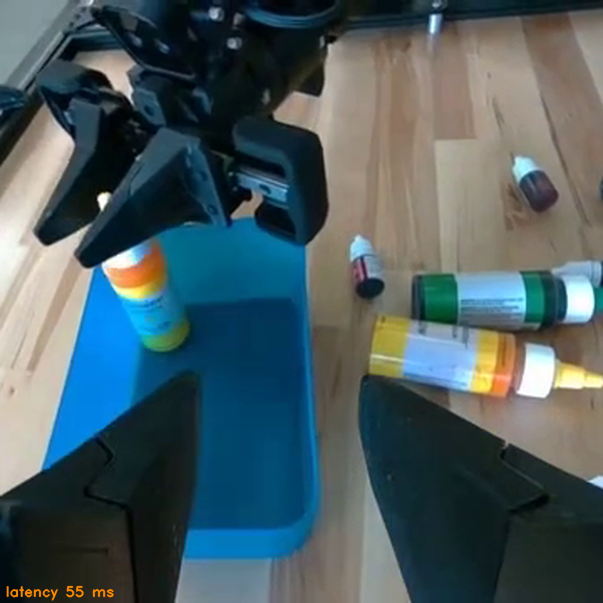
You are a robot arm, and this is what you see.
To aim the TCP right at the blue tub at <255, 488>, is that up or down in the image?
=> Down, as the camera sees it.
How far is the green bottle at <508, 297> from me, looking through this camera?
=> It's 30.4 cm away.
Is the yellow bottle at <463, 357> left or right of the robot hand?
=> From what I can see, right.
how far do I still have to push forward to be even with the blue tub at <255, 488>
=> That'd be 14.3 cm.
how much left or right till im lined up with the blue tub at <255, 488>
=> 0.3 cm left or so.
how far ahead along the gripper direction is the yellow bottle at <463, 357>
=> About 16.3 cm.
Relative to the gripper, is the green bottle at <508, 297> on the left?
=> no
